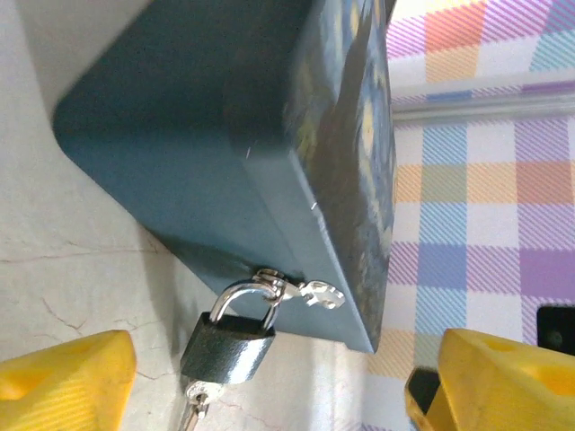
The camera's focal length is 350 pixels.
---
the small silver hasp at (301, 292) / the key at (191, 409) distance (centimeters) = 8.0
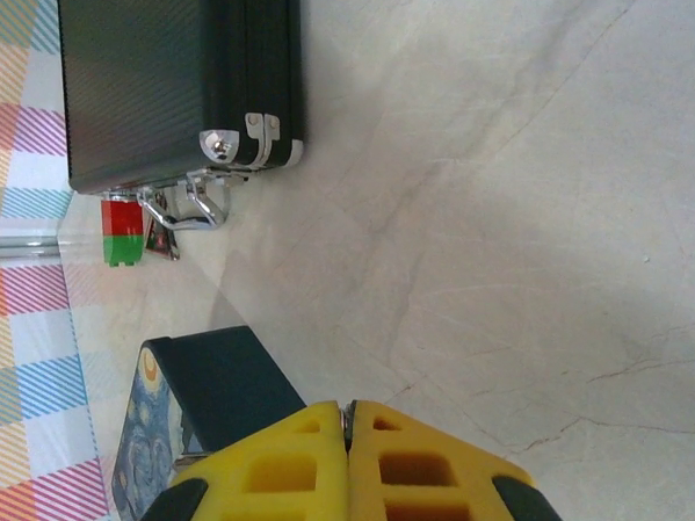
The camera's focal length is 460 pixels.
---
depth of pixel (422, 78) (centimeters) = 21.5
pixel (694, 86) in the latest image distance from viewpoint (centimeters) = 14.4
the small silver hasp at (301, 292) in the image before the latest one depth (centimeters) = 13.3
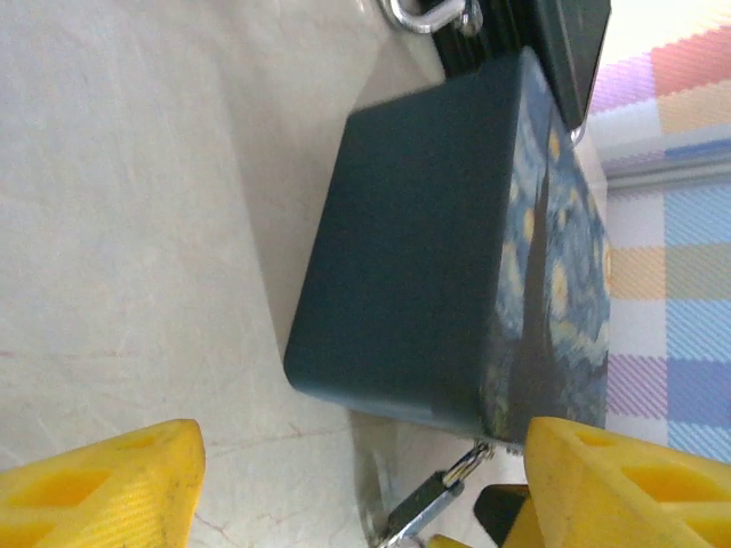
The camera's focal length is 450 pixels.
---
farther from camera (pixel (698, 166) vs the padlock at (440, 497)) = pixel (698, 166)
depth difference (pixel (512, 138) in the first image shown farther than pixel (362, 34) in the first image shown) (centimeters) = 59.1
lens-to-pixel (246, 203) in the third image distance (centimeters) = 14.7
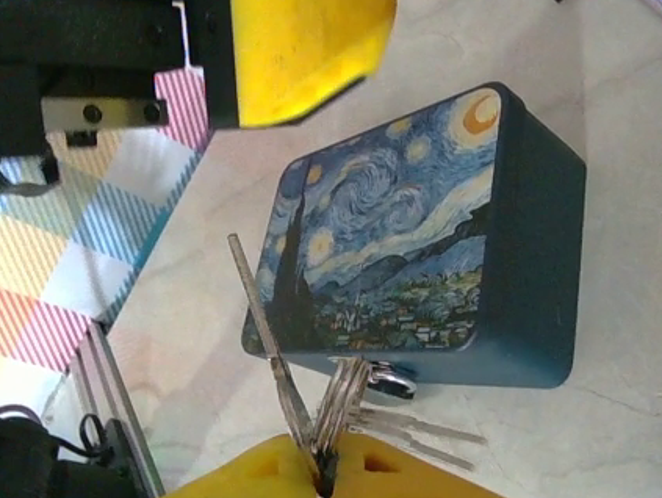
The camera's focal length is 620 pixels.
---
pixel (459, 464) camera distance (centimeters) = 29.7
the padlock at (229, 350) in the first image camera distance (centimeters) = 13.9
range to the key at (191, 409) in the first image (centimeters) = 15.9
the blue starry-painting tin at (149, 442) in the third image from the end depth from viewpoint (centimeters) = 29.5
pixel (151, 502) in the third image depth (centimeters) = 7.2
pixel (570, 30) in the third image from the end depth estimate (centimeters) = 16.8
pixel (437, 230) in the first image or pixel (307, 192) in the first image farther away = pixel (437, 230) in the first image
